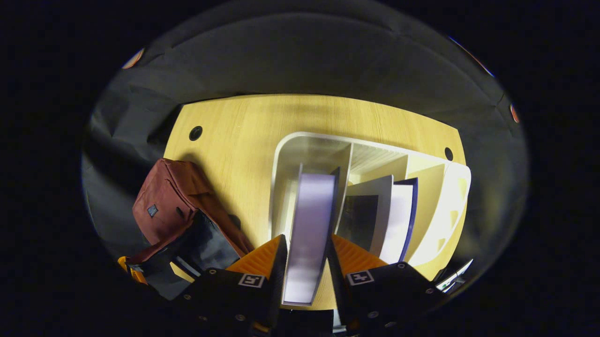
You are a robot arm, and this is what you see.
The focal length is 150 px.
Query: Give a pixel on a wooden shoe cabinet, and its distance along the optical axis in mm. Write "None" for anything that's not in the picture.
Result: None
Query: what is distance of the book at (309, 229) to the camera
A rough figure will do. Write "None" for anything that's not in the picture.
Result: About 129 millimetres.
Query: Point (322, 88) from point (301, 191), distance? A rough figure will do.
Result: Around 325 millimetres.
